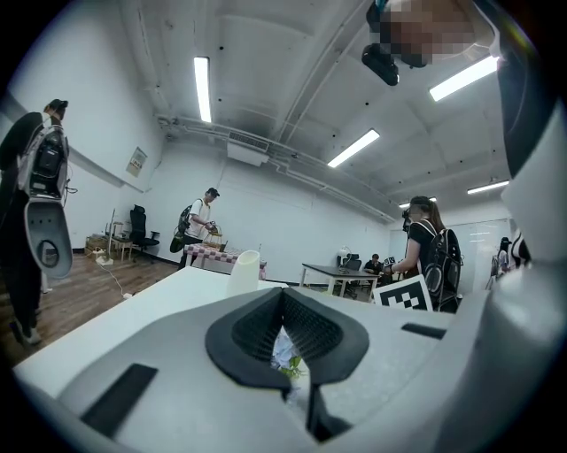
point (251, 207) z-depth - 3.3 m
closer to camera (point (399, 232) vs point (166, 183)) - point (166, 183)
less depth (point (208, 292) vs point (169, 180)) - point (208, 292)
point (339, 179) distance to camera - 4.0 m
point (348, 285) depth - 3.4 m
